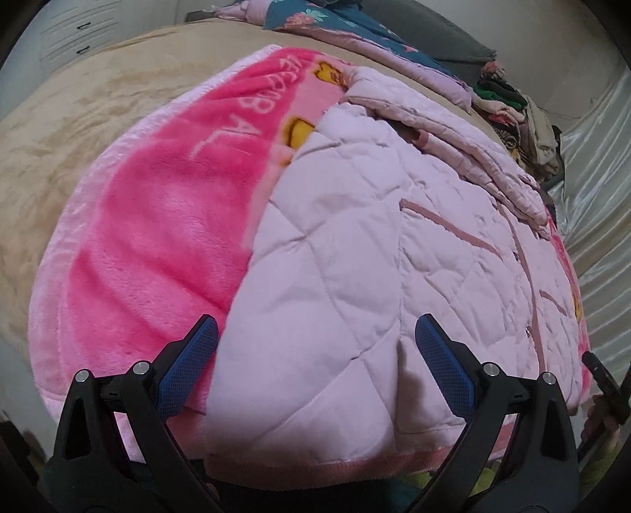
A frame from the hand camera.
How far is the pale pink quilted jacket located at x=375, y=276 from where the picture was taken? Give it in mm. Answer in a sentence.
Answer: The camera is separated from the pale pink quilted jacket located at x=375, y=276 by 133 mm.
Range to the bright pink blanket located at x=158, y=237? Give it in mm. Answer in a sentence.
Answer: The bright pink blanket located at x=158, y=237 is at a depth of 138 mm.
Please compute the straight-line distance between point x=235, y=288 and the bright pink blanket located at x=158, y=237. Give it in mm. Answer in a sentence.
Answer: distance from point x=235, y=288 to the bright pink blanket located at x=158, y=237 is roughly 65 mm
Tell which is farther away: point x=307, y=71 or point x=388, y=337. Answer in a sentence.
Answer: Comparing point x=388, y=337 and point x=307, y=71, the more distant object is point x=307, y=71.
Depth of point x=179, y=420 from the viewer? Give it in mm. Answer in a sentence.
Answer: Point x=179, y=420 sits 80 mm from the camera.
Compute the depth difference, point x=376, y=240 minus point x=204, y=399. Give it in mm. Answer in a sentence.
Answer: Measured from the camera, point x=376, y=240 sits behind point x=204, y=399 by 60 mm.
Is it more than 200 mm from the camera to point x=235, y=288? Reply YES or NO.
Answer: NO.
Work out how far point x=361, y=331 is from the camera's viewpoint. Give it in mm. Answer in a sentence.
Answer: Point x=361, y=331 lies at roughly 113 mm from the camera.
